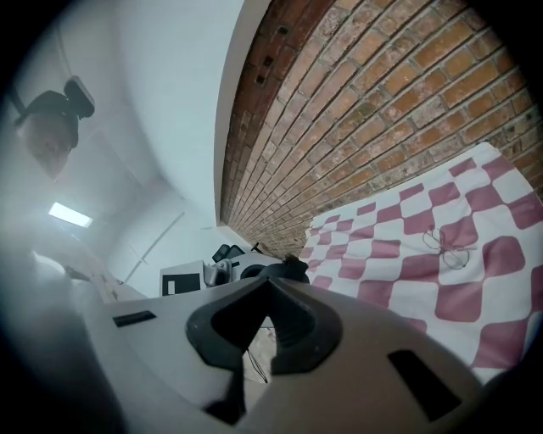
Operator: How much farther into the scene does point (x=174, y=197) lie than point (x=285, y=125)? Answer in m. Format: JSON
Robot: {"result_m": 1.62}
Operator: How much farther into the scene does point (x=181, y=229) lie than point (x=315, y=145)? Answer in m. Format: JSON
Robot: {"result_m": 1.55}
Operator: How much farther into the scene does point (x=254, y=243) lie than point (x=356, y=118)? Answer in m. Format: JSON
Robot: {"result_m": 1.84}
